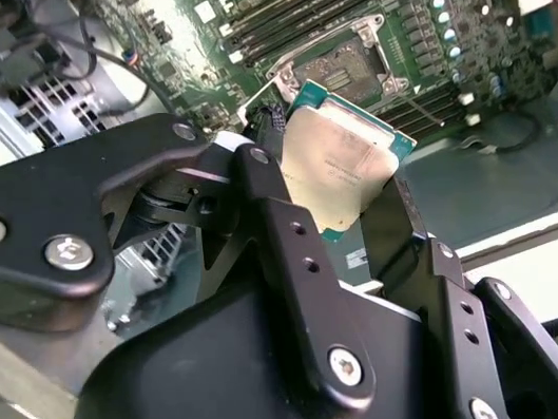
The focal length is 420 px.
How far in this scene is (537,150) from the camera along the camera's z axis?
29.3 centimetres

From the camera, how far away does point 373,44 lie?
0.323 metres

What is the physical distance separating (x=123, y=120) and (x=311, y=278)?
0.355m

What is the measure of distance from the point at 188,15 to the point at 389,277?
0.277 meters

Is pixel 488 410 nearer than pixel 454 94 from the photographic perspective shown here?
Yes

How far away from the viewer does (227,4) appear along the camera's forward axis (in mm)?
315

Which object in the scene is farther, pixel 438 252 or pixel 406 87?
pixel 406 87

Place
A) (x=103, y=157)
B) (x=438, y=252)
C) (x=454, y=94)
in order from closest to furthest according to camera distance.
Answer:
(x=103, y=157) < (x=438, y=252) < (x=454, y=94)

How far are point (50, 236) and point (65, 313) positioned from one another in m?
0.012

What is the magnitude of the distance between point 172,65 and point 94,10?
70 mm

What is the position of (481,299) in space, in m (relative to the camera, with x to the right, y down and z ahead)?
(0.056, 0.025, 0.113)

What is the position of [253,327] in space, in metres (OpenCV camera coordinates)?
(-0.004, 0.020, 0.073)

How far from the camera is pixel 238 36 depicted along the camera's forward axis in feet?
1.051

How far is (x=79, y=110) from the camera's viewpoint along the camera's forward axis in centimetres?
36.2

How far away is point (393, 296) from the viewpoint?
12.3 cm

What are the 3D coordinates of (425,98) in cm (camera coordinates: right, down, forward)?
(12.4, -9.3, 34.3)

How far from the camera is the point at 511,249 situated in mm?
242

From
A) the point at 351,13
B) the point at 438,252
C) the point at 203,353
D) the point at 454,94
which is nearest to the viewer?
the point at 203,353

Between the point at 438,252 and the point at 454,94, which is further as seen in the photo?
the point at 454,94

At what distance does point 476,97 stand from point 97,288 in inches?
13.71

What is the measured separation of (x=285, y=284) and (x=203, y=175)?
4.2cm

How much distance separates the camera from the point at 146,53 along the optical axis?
1.116 ft

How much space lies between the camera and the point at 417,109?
1.144 feet
